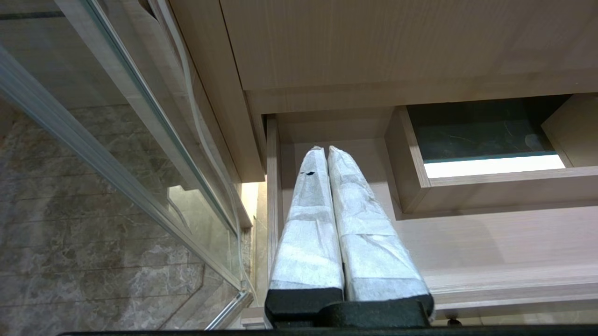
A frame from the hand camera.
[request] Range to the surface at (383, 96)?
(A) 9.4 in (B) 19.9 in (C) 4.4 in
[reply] B
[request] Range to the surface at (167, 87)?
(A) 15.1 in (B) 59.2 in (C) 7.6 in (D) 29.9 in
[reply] A
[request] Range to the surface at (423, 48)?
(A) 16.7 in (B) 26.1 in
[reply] A
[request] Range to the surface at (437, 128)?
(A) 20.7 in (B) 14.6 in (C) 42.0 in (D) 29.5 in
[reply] D
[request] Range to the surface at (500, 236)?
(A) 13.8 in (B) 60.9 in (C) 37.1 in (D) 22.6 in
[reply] D
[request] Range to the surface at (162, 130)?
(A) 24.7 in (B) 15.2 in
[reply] B
